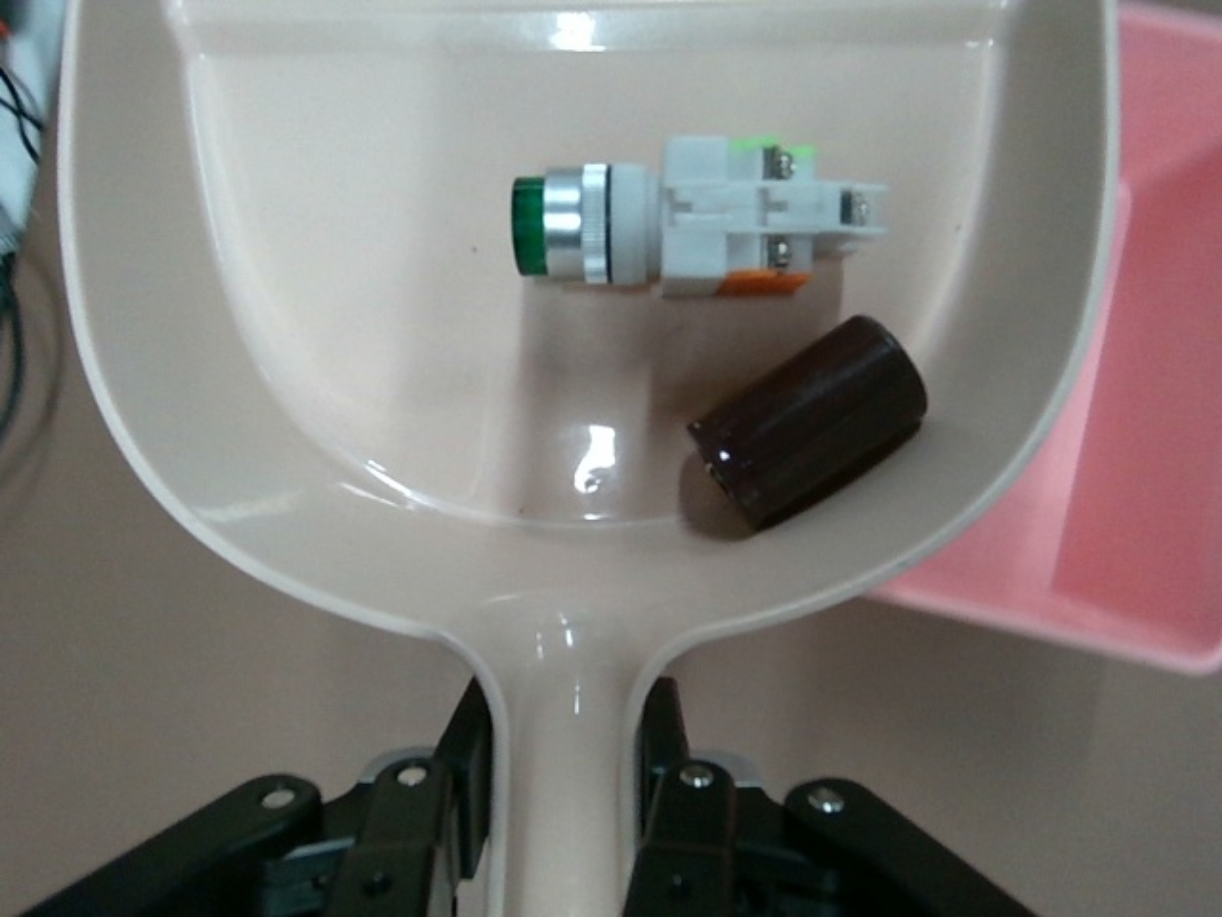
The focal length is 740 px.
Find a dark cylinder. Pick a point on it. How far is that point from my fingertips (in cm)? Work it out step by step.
Where the fingertips would meet: at (570, 746), depth ≈ 16.4 cm
Dark cylinder: at (812, 421), depth ≈ 17.5 cm
Forward = object depth - fingertip depth = 17.5 - 16.4 = 1.1 cm
Right of the fingertips ≈ 5.7 cm
Down from the fingertips ≈ -7.3 cm
Total distance = √(forward² + right² + down²) = √(1.1² + 5.7² + (-7.3)²) = 9.3 cm
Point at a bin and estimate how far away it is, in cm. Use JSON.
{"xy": [1148, 421], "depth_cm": 32.1}
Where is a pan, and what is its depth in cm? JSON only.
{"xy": [287, 287], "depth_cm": 20.3}
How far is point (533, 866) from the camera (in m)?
0.134
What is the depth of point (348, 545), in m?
0.173
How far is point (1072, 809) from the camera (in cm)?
36.6
